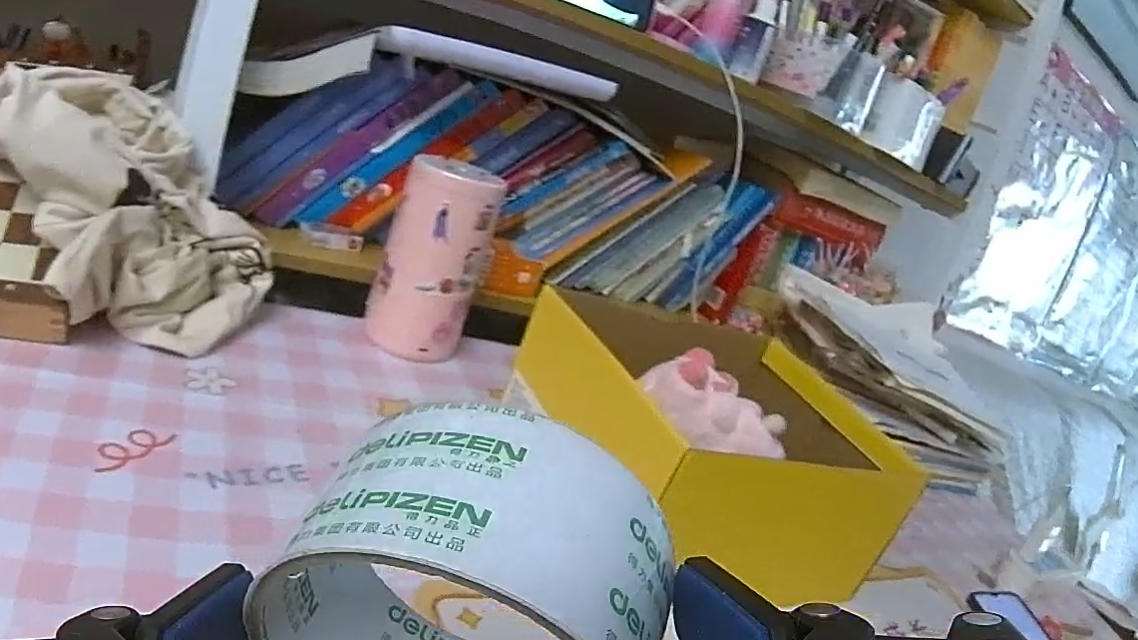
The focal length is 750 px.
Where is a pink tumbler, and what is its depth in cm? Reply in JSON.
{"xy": [436, 258], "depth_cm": 59.2}
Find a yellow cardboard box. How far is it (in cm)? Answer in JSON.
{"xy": [802, 528], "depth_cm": 43.1}
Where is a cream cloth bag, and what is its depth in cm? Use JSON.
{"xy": [176, 272], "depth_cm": 51.1}
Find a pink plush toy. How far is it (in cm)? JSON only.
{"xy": [702, 401], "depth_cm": 43.1}
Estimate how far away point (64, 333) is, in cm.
46.7
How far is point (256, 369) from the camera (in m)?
0.537
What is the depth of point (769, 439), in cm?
43.6
